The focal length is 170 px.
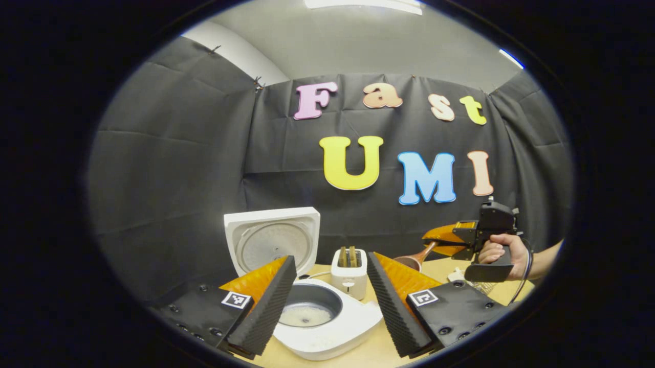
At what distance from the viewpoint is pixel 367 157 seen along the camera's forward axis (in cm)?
86.3

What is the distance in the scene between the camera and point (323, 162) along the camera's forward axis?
2.993 ft

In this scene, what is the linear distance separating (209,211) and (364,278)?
80.6cm

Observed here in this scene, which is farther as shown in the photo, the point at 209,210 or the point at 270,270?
the point at 209,210

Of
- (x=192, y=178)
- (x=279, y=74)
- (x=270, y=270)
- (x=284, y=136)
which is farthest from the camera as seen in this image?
(x=279, y=74)

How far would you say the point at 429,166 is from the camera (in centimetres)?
78.7

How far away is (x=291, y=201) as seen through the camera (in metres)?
0.929

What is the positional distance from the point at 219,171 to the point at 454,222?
4.590 feet

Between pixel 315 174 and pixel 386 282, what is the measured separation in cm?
85.0

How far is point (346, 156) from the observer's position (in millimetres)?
897

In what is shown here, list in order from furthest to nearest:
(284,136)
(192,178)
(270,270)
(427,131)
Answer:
1. (284,136)
2. (427,131)
3. (192,178)
4. (270,270)

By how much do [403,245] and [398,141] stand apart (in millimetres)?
679

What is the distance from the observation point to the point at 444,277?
508 millimetres

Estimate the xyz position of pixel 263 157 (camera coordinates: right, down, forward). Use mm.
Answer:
(-404, -211, 966)

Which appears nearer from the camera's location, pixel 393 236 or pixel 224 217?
pixel 224 217

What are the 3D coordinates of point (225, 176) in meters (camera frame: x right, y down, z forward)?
(-0.590, -0.064, 0.811)

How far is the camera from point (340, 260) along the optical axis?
0.567 metres

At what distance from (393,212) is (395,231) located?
4.89 inches

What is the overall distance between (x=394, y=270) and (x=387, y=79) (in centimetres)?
125.7

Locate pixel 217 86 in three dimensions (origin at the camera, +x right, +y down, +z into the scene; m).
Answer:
(-0.695, -0.718, 0.665)

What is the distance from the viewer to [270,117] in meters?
0.995

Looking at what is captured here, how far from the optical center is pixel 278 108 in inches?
39.22
